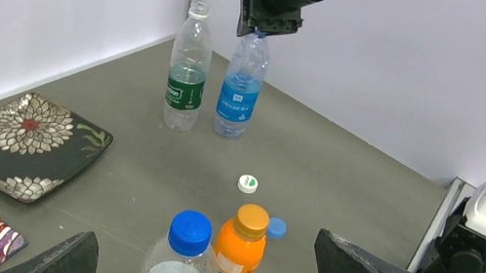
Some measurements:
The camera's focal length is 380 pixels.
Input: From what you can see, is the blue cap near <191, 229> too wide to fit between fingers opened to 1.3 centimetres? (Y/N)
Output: Y.
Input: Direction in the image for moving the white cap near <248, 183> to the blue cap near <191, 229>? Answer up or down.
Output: down
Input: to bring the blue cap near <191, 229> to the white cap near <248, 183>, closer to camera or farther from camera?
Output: farther
